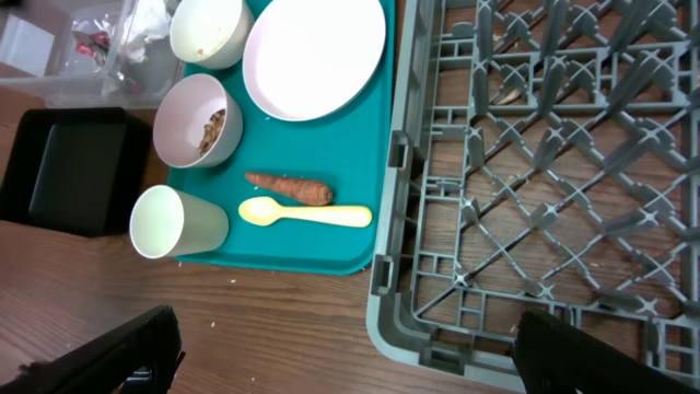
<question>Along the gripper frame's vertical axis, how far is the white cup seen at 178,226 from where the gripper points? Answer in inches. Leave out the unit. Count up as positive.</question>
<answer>-4.2</answer>
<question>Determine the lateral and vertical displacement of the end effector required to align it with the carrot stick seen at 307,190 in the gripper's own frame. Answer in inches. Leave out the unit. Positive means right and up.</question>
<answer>-1.7, -3.2</answer>
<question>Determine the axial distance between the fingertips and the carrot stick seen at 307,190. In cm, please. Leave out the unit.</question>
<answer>27.2</answer>
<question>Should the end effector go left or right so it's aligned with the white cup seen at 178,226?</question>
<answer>left</answer>
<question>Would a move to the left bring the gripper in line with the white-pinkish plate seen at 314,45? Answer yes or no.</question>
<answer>yes</answer>
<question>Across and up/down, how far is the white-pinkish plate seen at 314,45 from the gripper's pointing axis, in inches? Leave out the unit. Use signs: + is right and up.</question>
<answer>-1.7, 2.3</answer>
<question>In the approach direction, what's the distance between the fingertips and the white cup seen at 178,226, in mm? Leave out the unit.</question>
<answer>243</answer>
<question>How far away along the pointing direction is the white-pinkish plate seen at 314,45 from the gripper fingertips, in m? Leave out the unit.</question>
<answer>0.399</answer>
